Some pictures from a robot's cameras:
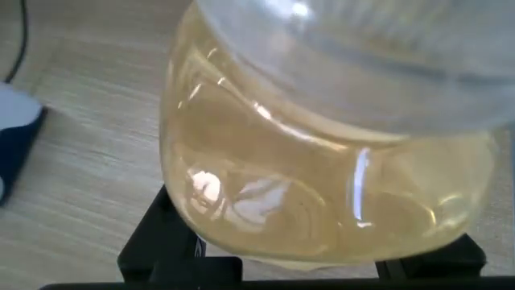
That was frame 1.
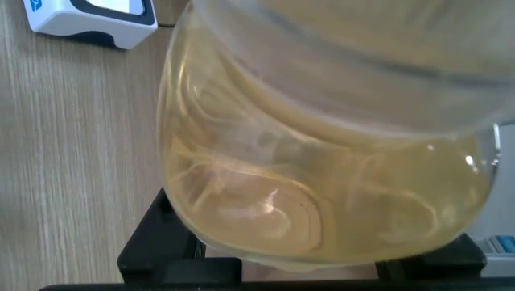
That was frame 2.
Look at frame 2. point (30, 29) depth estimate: 24.7 cm
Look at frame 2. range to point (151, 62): 34.9 cm
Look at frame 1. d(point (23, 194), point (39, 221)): 3.5 cm
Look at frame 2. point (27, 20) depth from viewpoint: 24.6 cm
